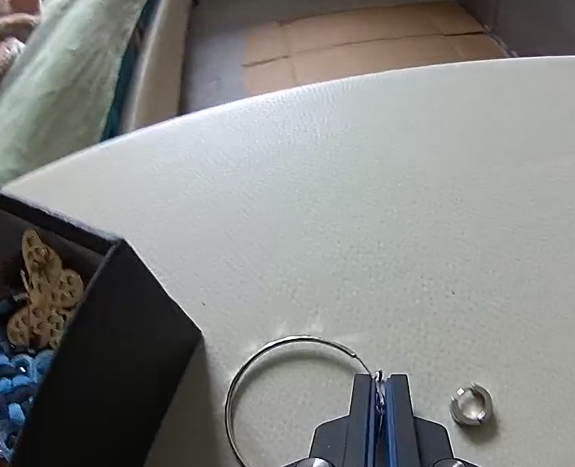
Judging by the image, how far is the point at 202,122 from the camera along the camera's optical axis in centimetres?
20.9

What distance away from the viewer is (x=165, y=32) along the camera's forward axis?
0.789 m

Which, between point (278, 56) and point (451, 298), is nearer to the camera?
point (451, 298)

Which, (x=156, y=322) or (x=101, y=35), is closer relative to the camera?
(x=156, y=322)

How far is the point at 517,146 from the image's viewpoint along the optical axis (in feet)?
0.541

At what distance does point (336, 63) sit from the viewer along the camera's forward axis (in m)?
0.982

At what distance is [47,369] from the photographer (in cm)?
7.8

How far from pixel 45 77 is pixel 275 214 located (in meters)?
0.312

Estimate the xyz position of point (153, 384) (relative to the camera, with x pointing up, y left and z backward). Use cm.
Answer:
(-4.5, 4.3, -11.8)

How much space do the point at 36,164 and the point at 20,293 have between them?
0.199m

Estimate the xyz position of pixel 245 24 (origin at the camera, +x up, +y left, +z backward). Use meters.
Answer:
(0.651, 0.159, -1.191)

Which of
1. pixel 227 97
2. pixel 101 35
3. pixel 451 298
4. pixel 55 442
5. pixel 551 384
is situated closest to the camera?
pixel 55 442

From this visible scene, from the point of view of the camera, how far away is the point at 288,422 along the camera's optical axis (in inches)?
4.73

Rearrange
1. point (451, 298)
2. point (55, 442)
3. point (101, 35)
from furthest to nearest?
point (101, 35), point (451, 298), point (55, 442)

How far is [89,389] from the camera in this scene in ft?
0.297

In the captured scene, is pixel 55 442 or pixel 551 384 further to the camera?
pixel 551 384

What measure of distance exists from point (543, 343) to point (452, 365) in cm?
3.4

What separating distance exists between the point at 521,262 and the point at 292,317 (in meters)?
0.085

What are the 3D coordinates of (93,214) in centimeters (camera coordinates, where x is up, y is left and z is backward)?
(1.1, 9.5, -18.7)

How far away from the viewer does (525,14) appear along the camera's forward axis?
31.04 inches

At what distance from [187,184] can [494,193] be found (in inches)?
5.20

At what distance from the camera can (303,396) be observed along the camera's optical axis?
0.124 metres

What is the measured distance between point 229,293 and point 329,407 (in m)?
0.054
